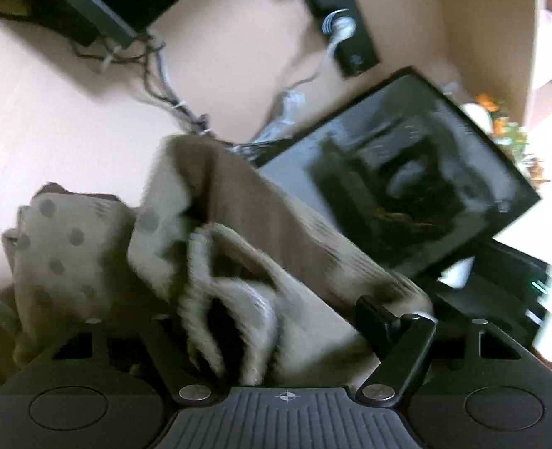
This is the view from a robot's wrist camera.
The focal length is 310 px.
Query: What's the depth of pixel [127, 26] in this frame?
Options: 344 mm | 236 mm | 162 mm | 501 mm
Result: 236 mm
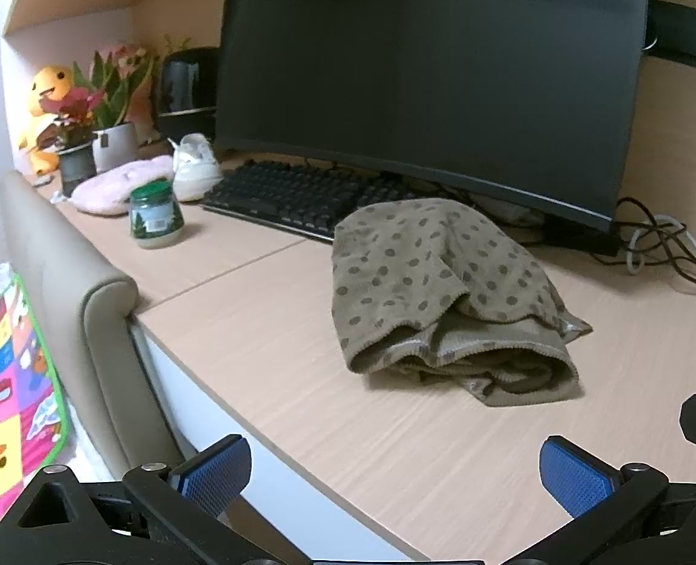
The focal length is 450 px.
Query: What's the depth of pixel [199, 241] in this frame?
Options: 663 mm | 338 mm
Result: 663 mm
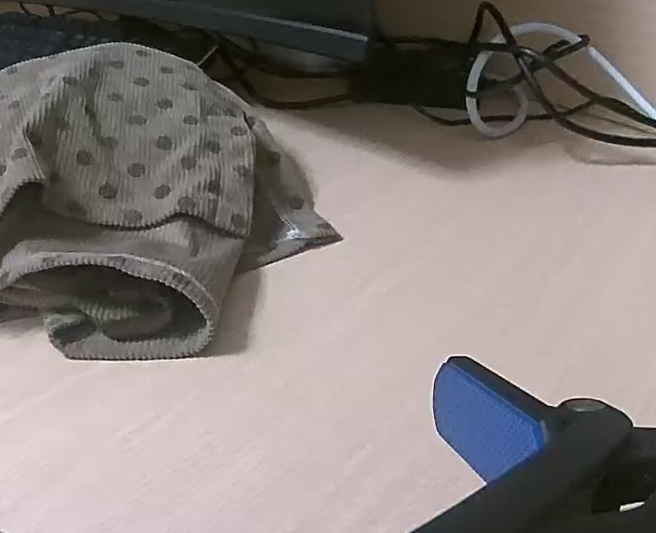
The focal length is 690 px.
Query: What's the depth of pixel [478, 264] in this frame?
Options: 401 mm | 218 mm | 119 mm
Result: 401 mm
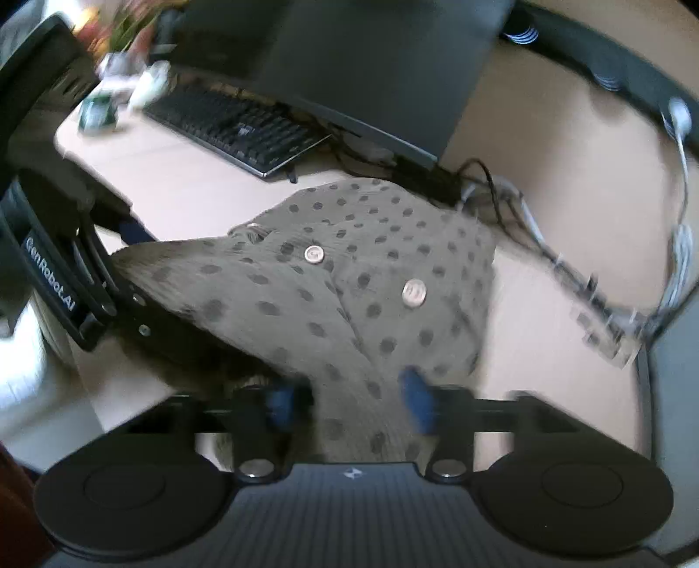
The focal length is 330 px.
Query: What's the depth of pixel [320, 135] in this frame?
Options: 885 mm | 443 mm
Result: 443 mm
